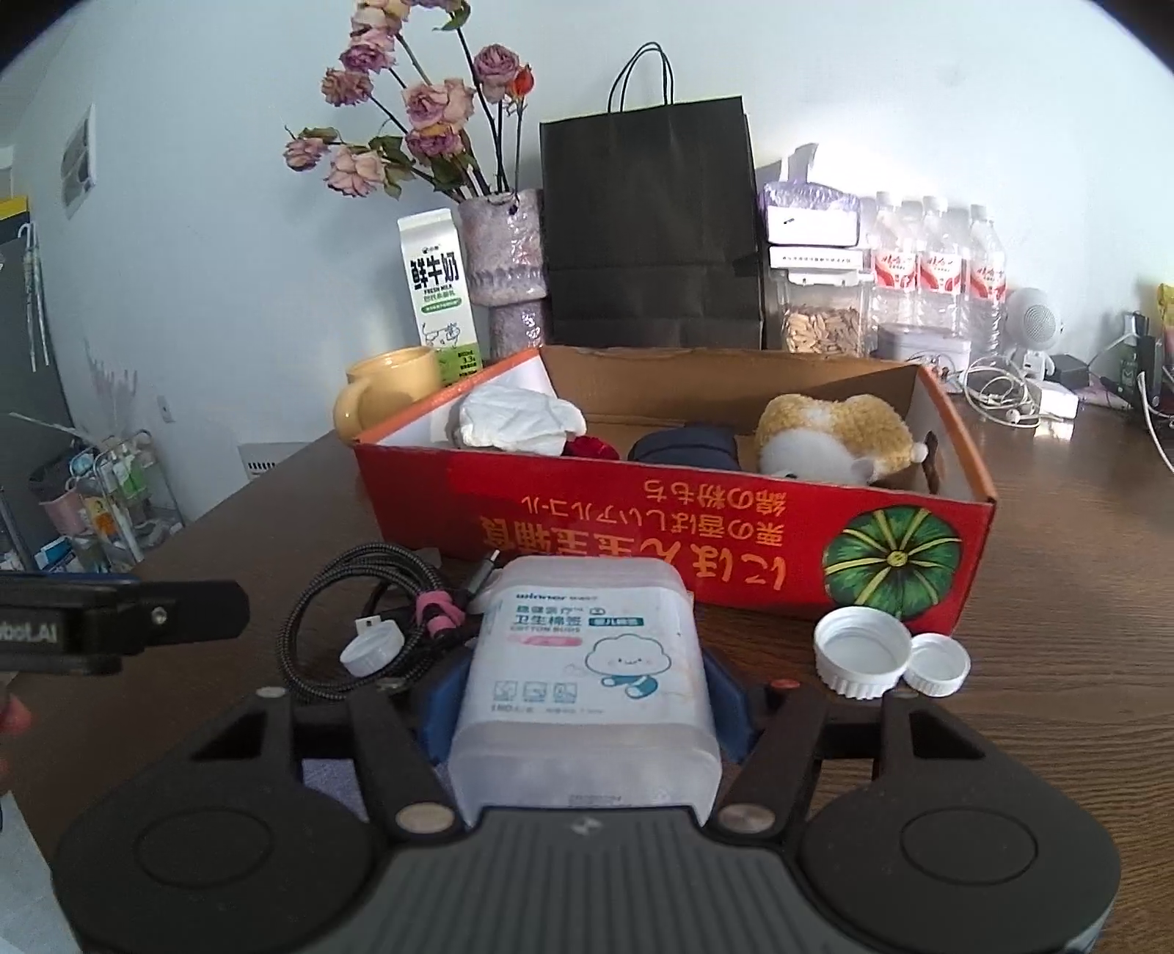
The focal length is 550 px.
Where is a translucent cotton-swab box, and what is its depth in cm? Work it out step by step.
Location: (584, 676)
Edge pixels: (465, 688), (707, 688)
Size in the image = 707 - 465 = 242 px
Physical size ≈ 5.1 cm
Depth = focal length · physical size / size in the image = 550 · 5.1 / 242 = 11.6 cm
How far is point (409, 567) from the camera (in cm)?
25.1
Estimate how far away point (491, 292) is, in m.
0.640
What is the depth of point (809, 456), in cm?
27.1
